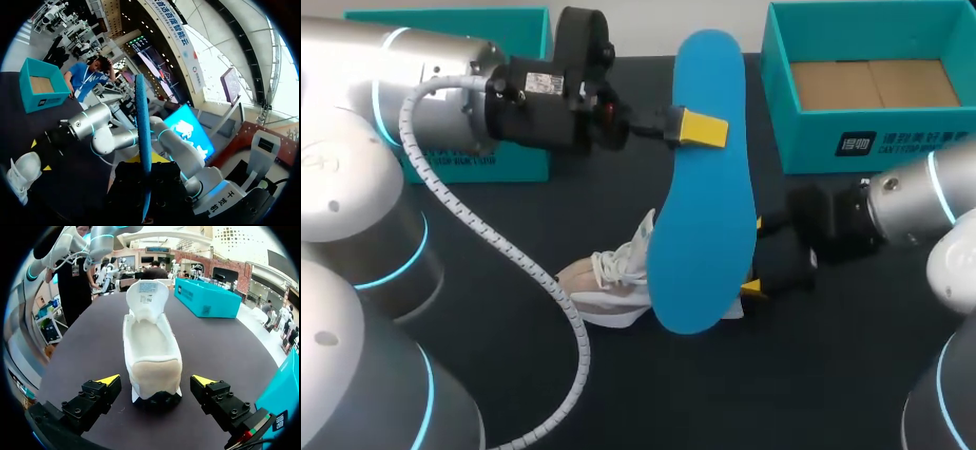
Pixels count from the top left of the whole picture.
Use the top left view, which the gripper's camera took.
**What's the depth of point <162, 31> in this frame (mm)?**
approximately 4918mm

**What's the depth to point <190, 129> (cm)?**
approximately 145.1cm

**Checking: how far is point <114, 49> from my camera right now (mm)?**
approximately 6477mm

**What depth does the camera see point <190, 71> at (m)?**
approximately 6.397m

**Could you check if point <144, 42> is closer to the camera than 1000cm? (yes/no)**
yes

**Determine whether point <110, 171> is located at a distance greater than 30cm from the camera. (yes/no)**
yes

